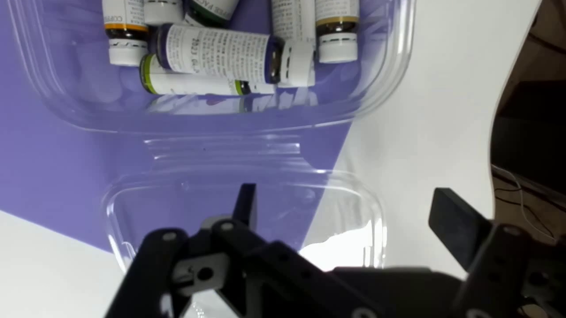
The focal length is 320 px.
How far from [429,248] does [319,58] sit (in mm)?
147

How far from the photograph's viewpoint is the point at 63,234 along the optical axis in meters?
0.25

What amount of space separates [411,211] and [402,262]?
0.04m

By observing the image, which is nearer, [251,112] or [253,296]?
[253,296]

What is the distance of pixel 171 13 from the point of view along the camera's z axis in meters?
0.18

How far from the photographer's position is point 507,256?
9.4 cm

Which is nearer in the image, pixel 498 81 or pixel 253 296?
pixel 253 296

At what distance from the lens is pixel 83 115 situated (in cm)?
22.5

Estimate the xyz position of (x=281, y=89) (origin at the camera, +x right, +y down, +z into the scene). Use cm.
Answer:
(-0.2, -4.5, 20.7)

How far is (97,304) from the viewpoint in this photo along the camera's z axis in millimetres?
264

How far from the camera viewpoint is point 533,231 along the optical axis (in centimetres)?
92.3

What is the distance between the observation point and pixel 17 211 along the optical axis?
251mm

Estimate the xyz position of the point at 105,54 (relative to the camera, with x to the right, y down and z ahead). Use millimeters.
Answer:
(-118, -69, 213)

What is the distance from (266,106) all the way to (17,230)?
223 millimetres

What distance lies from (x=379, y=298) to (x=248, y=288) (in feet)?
0.12

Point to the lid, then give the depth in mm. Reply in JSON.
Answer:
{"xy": [283, 198], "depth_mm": 224}

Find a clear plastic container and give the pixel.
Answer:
(220, 126)

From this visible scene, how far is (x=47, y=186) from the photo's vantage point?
24.2 cm
